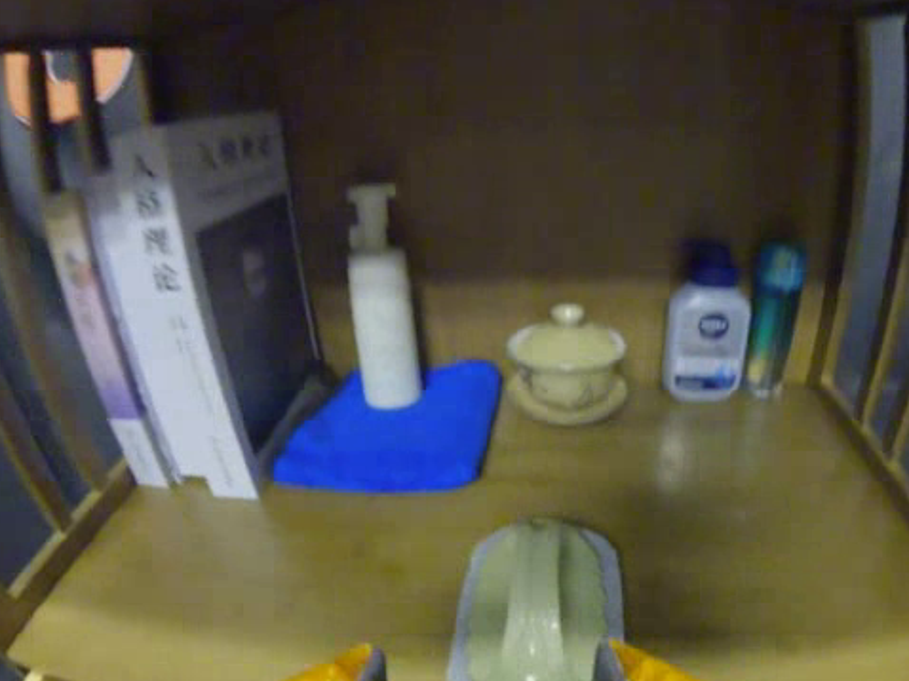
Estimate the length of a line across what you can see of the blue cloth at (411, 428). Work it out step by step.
Actual span ≈ 14.1 cm
Opposite edges: (289, 438), (492, 422)
Span in the image = √((492 − 289)² + (438 − 422)²) = 204 px
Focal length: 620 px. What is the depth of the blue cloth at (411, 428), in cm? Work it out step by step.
Depth = focal length × actual span ÷ span in the image = 620 × 14.1 ÷ 204 = 42.9 cm
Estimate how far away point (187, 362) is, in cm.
32.9
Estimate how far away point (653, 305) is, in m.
0.467
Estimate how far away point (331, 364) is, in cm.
51.4
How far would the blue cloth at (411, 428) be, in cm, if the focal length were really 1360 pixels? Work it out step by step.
Depth = focal length × actual span ÷ span in the image = 1360 × 14.1 ÷ 204 = 94.0 cm
